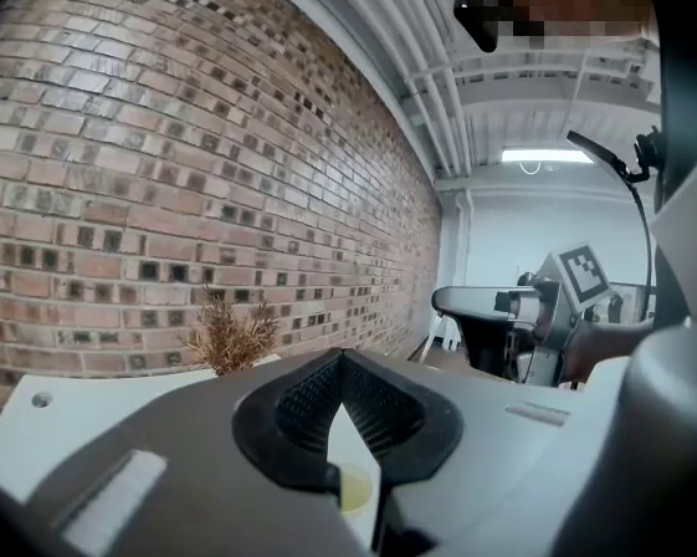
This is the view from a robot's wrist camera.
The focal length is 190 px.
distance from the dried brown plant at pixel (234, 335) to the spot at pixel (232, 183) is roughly 41 centimetres
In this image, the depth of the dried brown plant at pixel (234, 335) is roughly 34 centimetres.
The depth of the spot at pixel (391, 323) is 155 centimetres.
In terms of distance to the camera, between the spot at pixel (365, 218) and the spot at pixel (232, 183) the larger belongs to the spot at pixel (365, 218).
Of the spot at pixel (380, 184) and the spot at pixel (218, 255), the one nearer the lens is the spot at pixel (218, 255).
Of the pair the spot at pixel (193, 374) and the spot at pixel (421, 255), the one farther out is the spot at pixel (421, 255).
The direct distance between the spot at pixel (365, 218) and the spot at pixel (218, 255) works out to 79 centimetres.
